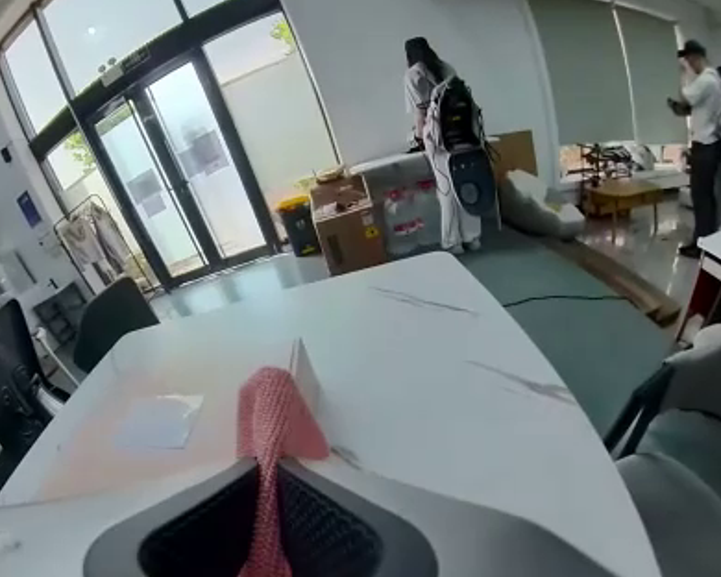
What is the distance between the camera and pixel column 498, row 115? -> Depth: 253 cm.
Straight-line distance, pixel column 507, row 368 to pixel column 300, row 224? -> roughly 258 cm
how far away is pixel column 446, row 143 from pixel column 498, row 115 -> They're about 138 cm apart.
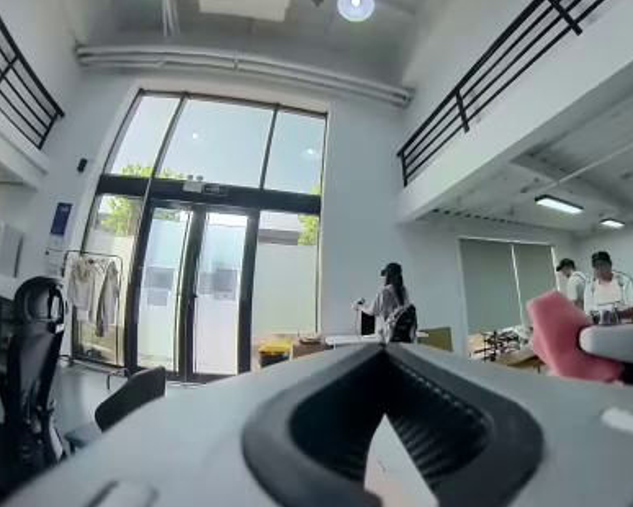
What is the distance between the camera and pixel column 184, row 363? -> Depth: 301 cm.
Straight-line distance, pixel column 231, row 61 to pixel column 373, row 334? -> roughly 440 cm
how far away is pixel column 404, row 98 from pixel column 290, row 332 -> They're about 419 cm apart.
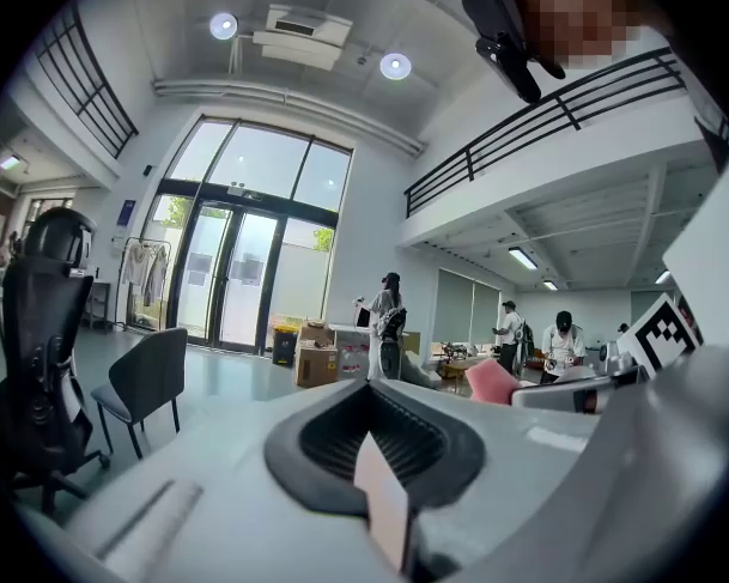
What is the distance between the camera and pixel column 219, row 297? -> Depth: 236 cm.
Straight-line distance, pixel column 372, row 305 to pixel column 473, row 238? -> roughly 228 cm
how far away is pixel column 219, row 297 from pixel column 442, row 182 -> They're about 397 cm apart.
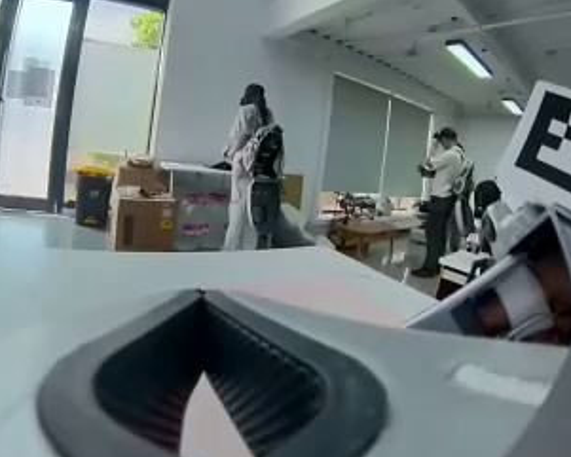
What is the distance between the camera and pixel column 128, row 78? -> Depth: 231 cm.
Straight-line distance, pixel column 340, row 82 to pixel column 137, row 217? -> roughly 327 cm
how far away is pixel column 158, row 57 from pixel column 414, row 215 -> They're about 517 cm apart.
